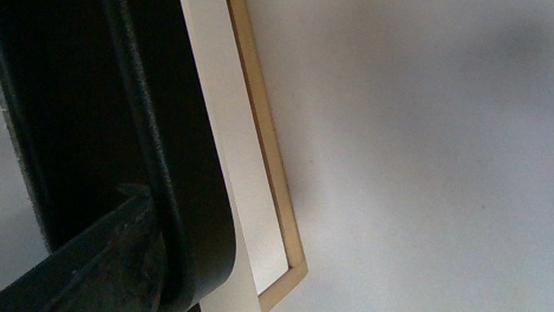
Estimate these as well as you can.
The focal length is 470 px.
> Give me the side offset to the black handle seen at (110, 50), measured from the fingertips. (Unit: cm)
5 cm left.
